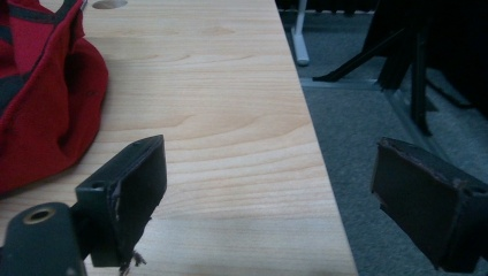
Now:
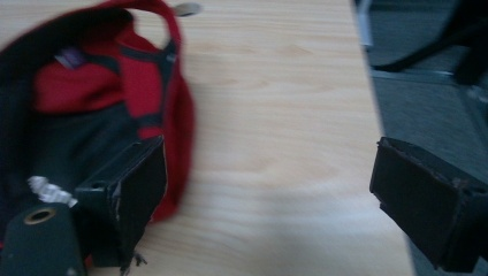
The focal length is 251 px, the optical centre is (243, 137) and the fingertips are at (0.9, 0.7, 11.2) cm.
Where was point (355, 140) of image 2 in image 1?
[279, 94]
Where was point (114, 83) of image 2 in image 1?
[8, 53]
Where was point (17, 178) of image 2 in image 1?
out of view
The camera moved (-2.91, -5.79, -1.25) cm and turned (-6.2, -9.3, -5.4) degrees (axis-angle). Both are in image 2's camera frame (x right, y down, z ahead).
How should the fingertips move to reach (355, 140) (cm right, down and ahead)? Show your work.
In image 1: (279, 94)
Lens distortion: small
Without the rotation = (279, 94) rotated by (6.2, 9.3, 5.4) degrees = (329, 69)
Shift in y = 69 - 140 = -71 px
Pixels from centre = 69 - 137 = -68 px
Depth = (focal length * move down - pixels from centre * move ahead) / shift = (251 * (-5.79) - (-68) * (-1.25)) / (-71) = (-1453.29 - 85) / (-71) = -1538.29 / (-71) = 21.7 cm
Right of the camera = (x - centre x) * depth / focal length = (355 - 243) * 21.7 / 251 = 9.7 cm
Down from the camera = (y - centre y) * depth / focal length = (140 - 137) * 21.7 / 251 = 0.3 cm
From the fingertips = (right, down, depth) - fingertips = (9.7, 0.3, 21.7) - (0.9, 0.7, 11.2) = (8.8, -0.4, 10.5) cm
Is that point where the fingertips would close? no
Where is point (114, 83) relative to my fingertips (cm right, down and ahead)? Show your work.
In image 1: (8, 53)
Lens distortion: small
Without the rotation = (8, 53) rotated by (6.2, 9.3, 5.4) degrees = (76, 16)
Shift in y = 16 - 83 = -67 px
Pixels from centre = 16 - 137 = -121 px
Depth = (focal length * move down - pixels from centre * move ahead) / shift = (251 * (-5.79) - (-121) * (-1.25)) / (-67) = (-1453.29 - 151.25) / (-67) = -1604.54 / (-67) = 23.9 cm
Right of the camera = (x - centre x) * depth / focal length = (114 - 243) * 23.9 / 251 = -12.3 cm
Down from the camera = (y - centre y) * depth / focal length = (83 - 137) * 23.9 / 251 = -5.1 cm
From the fingertips = (right, down, depth) - fingertips = (-12.3, -5.1, 23.9) - (0.9, 0.7, 11.2) = (-13.2, -5.8, 12.7) cm
Is that point where the fingertips would close? no
